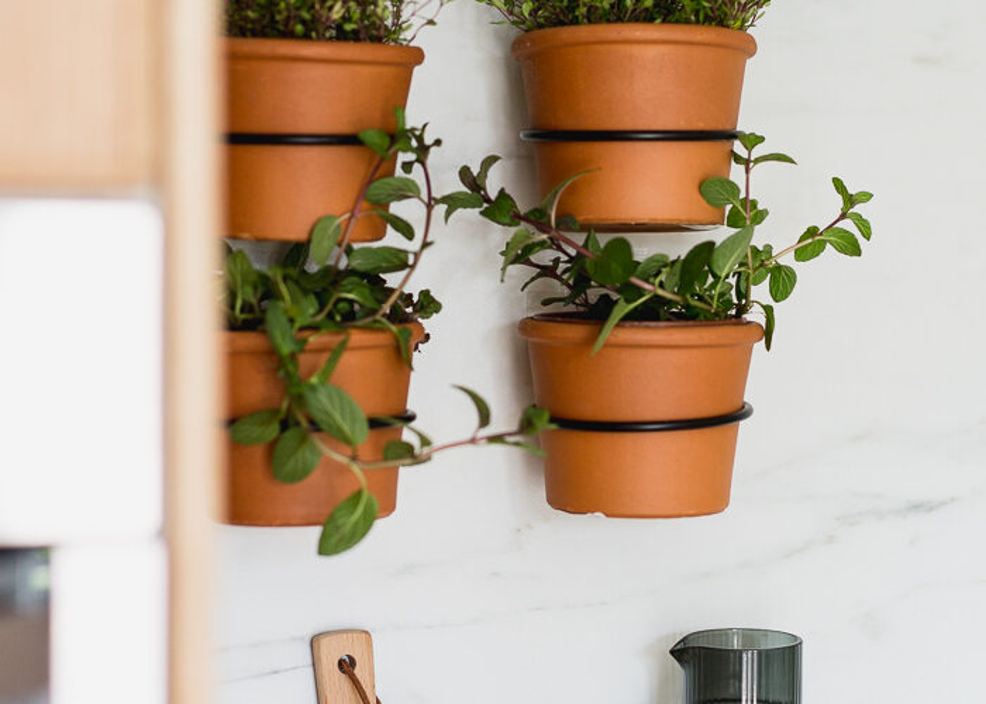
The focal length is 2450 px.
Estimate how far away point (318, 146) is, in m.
1.304
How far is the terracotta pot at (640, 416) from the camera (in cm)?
138.2
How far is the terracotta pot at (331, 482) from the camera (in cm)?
130.4
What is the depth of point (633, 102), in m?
1.375
